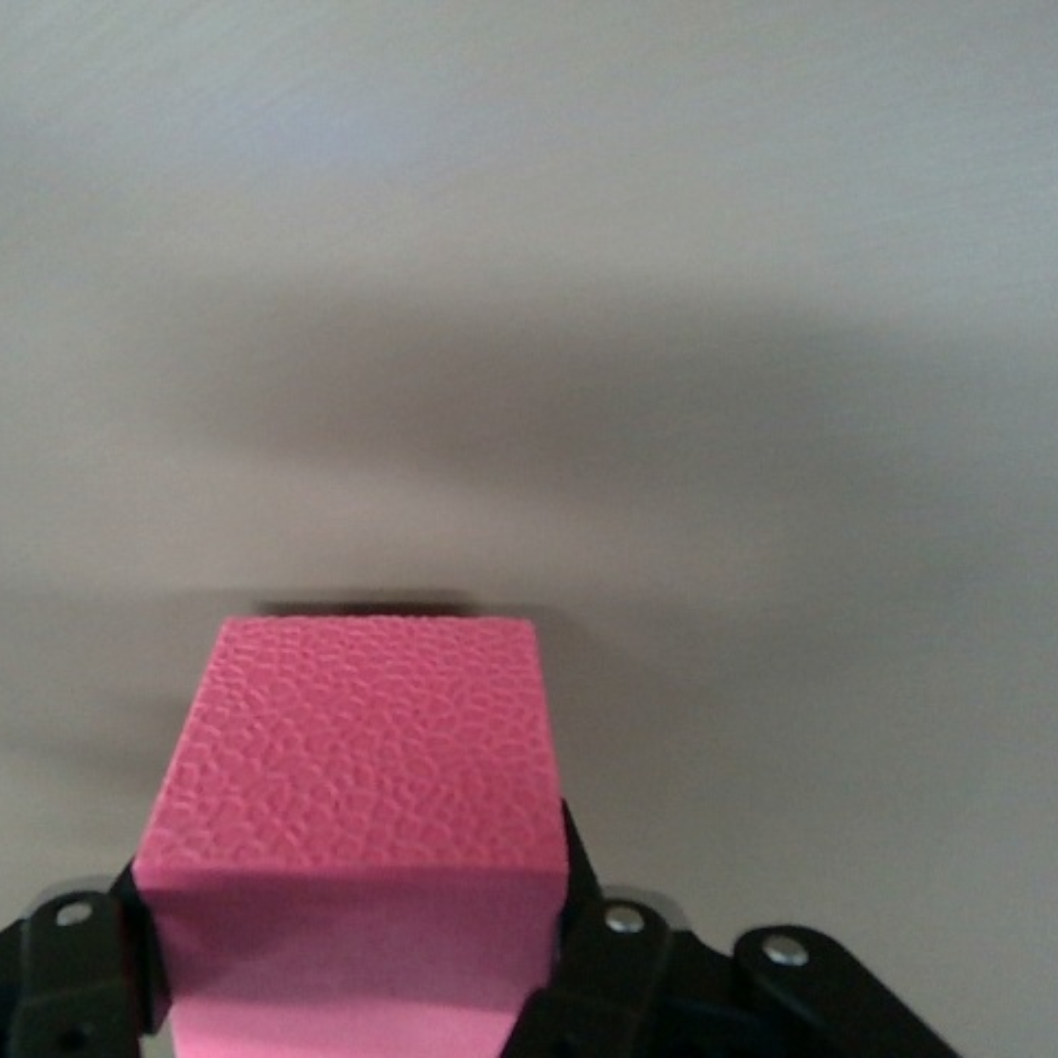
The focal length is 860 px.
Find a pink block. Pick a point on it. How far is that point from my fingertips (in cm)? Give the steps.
Where the fingertips would meet: at (372, 861), depth ≈ 16.4 cm
Pink block: at (353, 858), depth ≈ 11.0 cm
Ahead = object depth − fingertip depth = 11.0 − 16.4 = -5.4 cm
Right of the fingertips ≈ 0.1 cm
Down from the fingertips ≈ -2.1 cm
Distance = √(ahead² + right² + down²) = √((-5.4)² + 0.1² + (-2.1)²) = 5.8 cm
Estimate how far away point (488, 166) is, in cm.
14.8
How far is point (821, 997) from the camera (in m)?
0.10
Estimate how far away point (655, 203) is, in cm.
15.0
